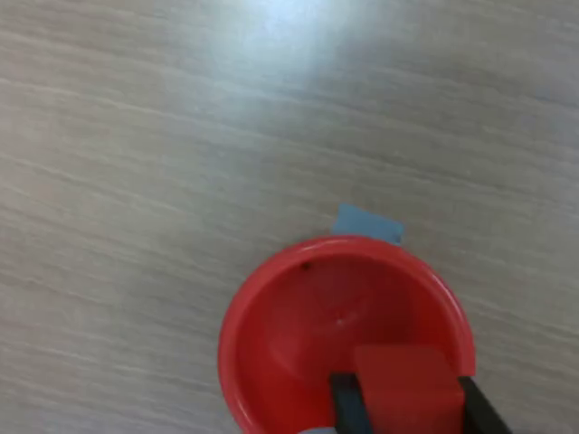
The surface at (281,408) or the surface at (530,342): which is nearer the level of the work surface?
the surface at (530,342)
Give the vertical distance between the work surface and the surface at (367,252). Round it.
3 inches
